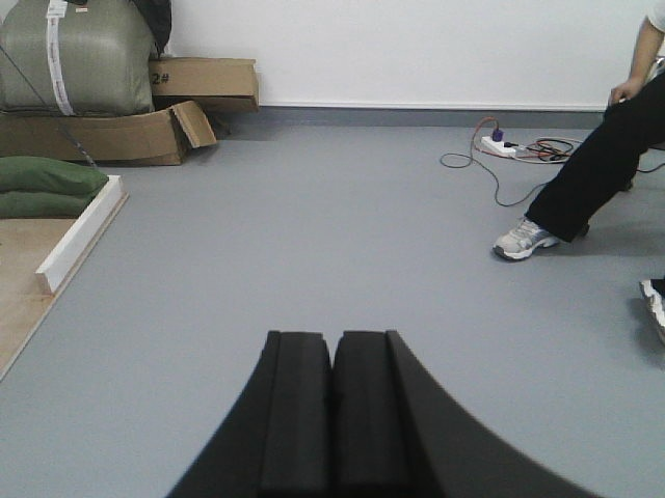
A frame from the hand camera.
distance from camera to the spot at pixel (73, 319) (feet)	5
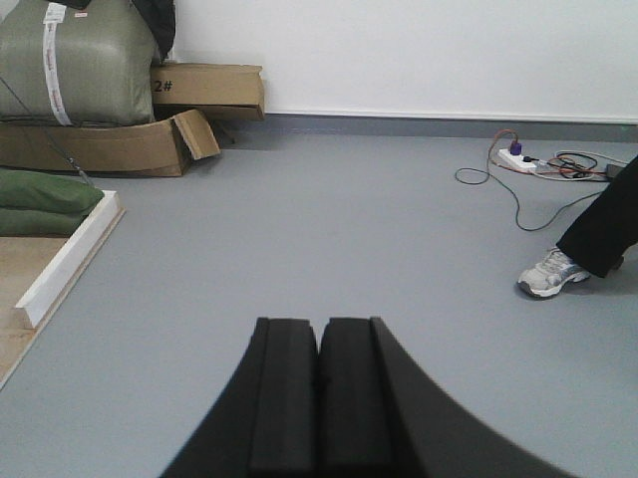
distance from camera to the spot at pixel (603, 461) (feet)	4
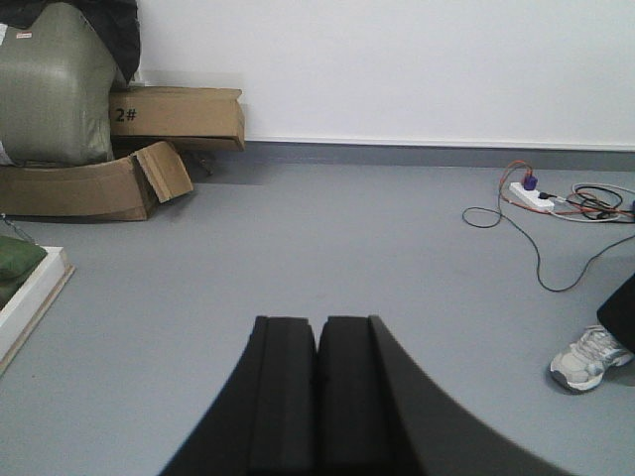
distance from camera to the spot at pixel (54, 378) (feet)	4
